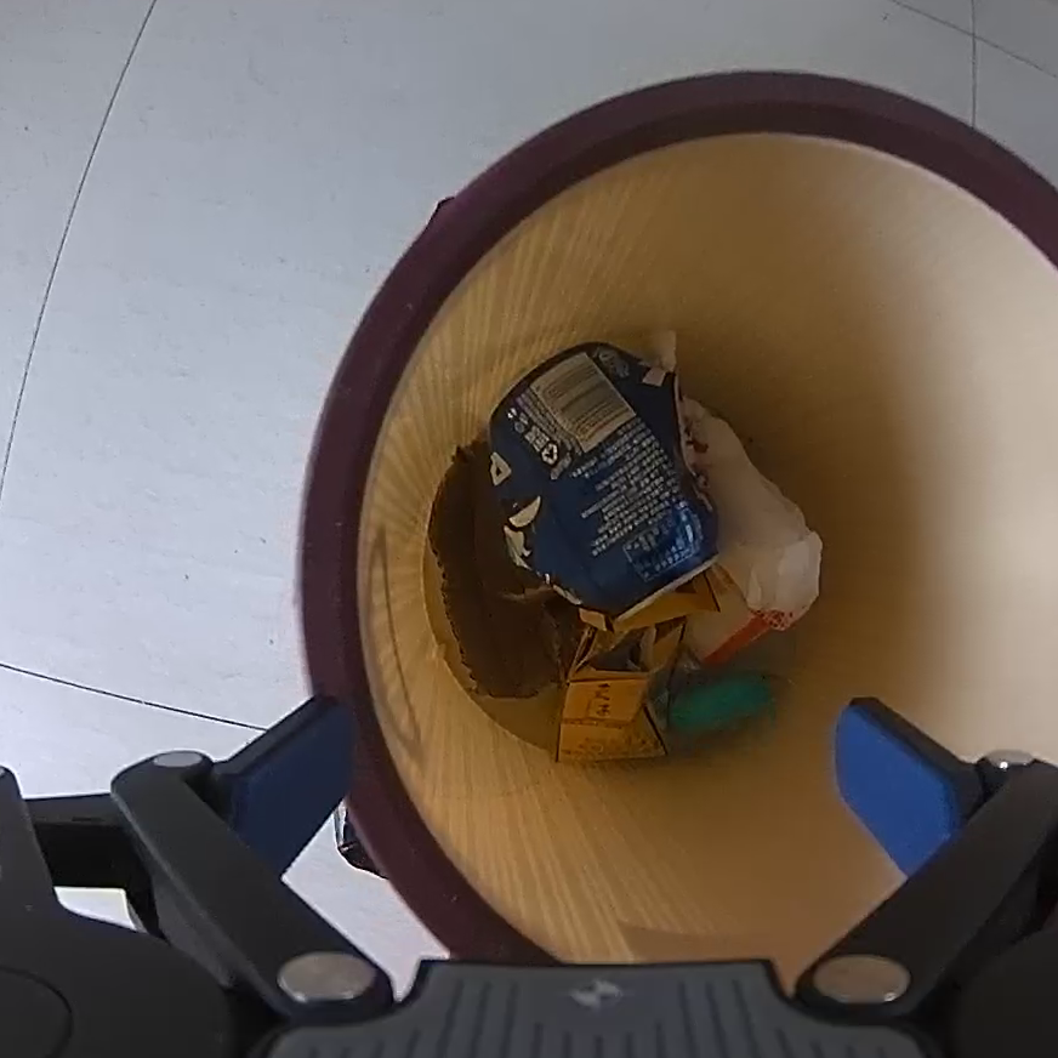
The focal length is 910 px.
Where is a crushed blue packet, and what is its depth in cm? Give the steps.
Position in the image: (598, 496)
Endpoints: (560, 353), (634, 608)
Apparent span = √((634 − 560)² + (608 − 353)²) = 266 px
Actual span ≈ 10.6 cm
Distance = focal length × actual span / apparent span = 910 × 10.6 / 266 = 36.3 cm
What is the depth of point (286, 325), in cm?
65.7
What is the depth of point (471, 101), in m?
0.695
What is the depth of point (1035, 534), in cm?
28.5
